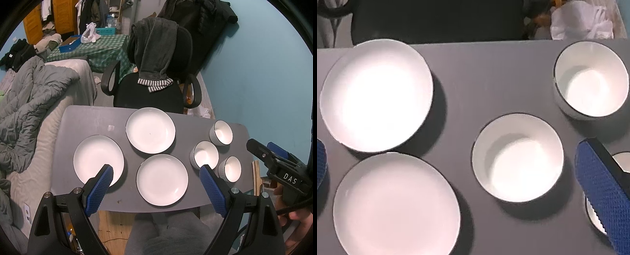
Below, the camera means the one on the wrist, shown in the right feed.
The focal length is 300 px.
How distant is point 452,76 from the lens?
44.1 centimetres

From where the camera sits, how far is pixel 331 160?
41.4cm

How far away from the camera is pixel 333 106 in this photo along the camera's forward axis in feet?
1.331

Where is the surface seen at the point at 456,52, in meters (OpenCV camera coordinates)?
(-0.026, -0.116, 0.450)

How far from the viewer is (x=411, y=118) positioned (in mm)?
406

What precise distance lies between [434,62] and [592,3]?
0.792 m

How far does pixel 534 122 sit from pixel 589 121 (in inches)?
4.08

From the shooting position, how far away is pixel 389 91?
42.2 centimetres

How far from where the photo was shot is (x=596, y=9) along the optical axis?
2.596 ft

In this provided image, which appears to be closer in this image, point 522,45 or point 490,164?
point 490,164

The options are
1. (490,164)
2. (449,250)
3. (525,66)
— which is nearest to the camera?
(449,250)

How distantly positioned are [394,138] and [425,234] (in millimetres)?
137

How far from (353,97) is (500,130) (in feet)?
0.723

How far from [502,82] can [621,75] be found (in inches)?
6.90

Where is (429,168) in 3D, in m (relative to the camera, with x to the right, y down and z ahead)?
(-0.055, 0.054, 0.382)

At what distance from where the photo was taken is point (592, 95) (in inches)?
16.44

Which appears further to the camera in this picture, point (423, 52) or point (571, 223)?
point (423, 52)

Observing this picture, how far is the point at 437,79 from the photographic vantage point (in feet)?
1.446

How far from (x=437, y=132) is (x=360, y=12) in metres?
0.512

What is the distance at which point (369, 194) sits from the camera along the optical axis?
0.385 metres

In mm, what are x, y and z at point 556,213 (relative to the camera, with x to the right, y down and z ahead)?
(112, 121, 388)

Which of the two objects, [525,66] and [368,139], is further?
[525,66]

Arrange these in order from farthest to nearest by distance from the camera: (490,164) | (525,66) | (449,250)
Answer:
(525,66) → (490,164) → (449,250)
